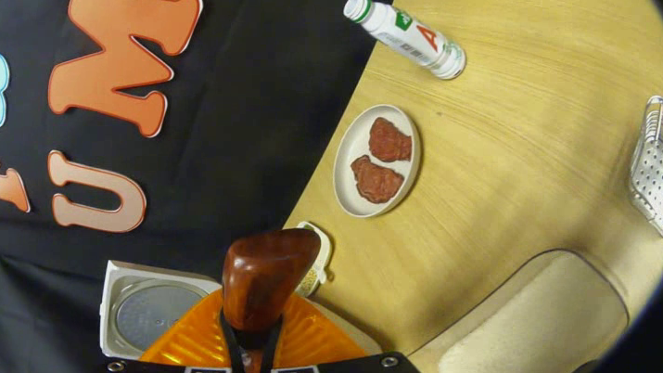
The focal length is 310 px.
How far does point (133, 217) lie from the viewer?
0.723 meters

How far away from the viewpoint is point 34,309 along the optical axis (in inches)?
22.30

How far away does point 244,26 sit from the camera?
19.82 inches

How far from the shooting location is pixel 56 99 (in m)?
0.421

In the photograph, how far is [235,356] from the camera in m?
0.082

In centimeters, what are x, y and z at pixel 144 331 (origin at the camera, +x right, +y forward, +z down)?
(-30.9, 40.2, 31.9)

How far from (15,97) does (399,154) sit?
2.879 ft

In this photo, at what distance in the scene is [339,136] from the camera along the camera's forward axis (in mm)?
680

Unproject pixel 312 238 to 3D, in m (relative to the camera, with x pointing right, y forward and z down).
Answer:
(-0.006, 0.100, 0.020)

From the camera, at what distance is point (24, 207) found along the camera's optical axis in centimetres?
56.2

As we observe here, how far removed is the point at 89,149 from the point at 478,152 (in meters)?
0.799

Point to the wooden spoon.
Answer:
[264, 278]

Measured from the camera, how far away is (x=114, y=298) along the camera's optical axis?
13.60 inches

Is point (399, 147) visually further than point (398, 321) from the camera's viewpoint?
Yes

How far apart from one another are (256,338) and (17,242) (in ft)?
4.132

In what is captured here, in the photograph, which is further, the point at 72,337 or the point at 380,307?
the point at 72,337

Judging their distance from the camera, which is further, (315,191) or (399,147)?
(315,191)

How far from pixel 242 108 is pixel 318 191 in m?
0.280
